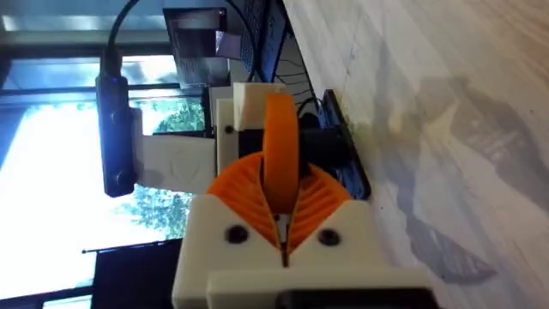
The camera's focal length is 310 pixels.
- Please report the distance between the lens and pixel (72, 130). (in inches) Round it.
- It's about 123 inches away.
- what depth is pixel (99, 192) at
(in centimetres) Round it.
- Around 282 centimetres.
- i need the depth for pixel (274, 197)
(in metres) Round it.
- That's 0.17 metres.
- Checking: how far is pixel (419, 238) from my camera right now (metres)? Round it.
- It's about 0.32 metres away.
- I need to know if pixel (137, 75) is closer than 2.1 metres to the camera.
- No
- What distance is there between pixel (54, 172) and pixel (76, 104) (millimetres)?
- About 826 millimetres.
